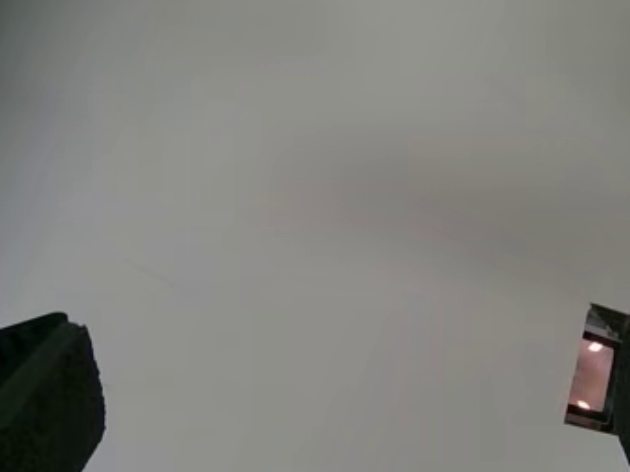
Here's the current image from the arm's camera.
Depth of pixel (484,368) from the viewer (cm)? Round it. ~32 cm
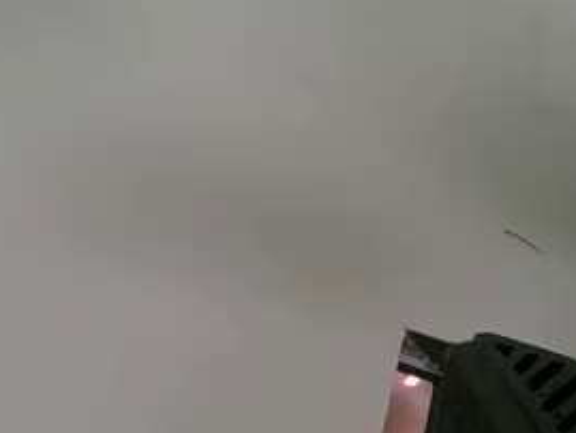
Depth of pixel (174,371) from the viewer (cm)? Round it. ~31 cm
